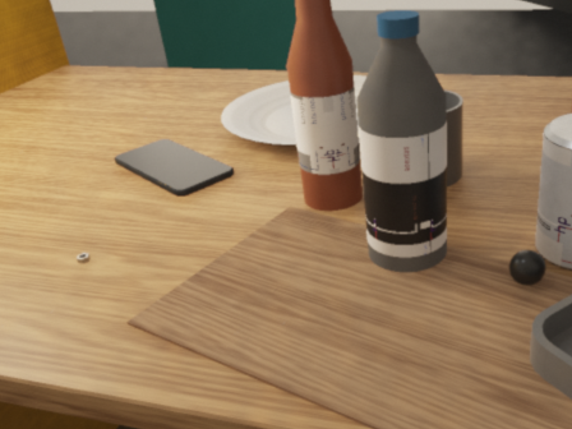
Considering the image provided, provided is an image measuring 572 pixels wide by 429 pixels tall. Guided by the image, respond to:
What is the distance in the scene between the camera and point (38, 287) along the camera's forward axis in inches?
22.69

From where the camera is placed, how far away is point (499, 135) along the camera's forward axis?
740 mm

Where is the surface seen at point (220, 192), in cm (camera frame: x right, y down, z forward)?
(-6.8, -2.3, 69.8)

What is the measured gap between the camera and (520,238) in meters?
0.542

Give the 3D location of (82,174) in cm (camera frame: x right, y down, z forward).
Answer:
(-23.2, -4.6, 78.5)

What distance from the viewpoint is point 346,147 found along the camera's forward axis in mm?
603

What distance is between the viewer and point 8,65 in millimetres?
1131

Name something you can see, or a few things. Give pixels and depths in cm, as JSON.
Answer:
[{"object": "ball", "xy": [527, 267], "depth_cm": 46.2}, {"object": "bottle", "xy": [404, 151], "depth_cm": 46.5}]

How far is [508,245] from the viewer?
534 mm

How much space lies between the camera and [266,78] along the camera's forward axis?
1046 mm

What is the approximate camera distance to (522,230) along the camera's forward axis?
55.2 cm
